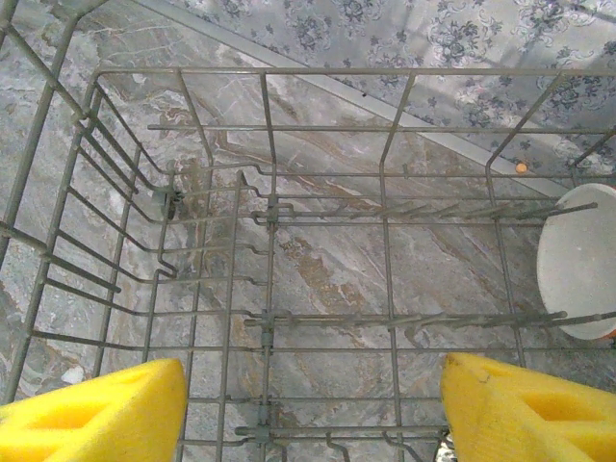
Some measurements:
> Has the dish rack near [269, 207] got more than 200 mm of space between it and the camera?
yep
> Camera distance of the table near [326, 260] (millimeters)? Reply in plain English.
Along the camera's viewing axis, the table near [326, 260] is 386 mm out.
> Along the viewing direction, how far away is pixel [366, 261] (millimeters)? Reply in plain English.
From the lens, pixel [366, 261] is about 386 mm away.
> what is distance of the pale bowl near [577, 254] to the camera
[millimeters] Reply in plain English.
From where the picture was taken, the pale bowl near [577, 254] is about 313 mm away.
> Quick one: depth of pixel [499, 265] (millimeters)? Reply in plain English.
Relative to the camera, pixel [499, 265] sits at a depth of 386 mm.
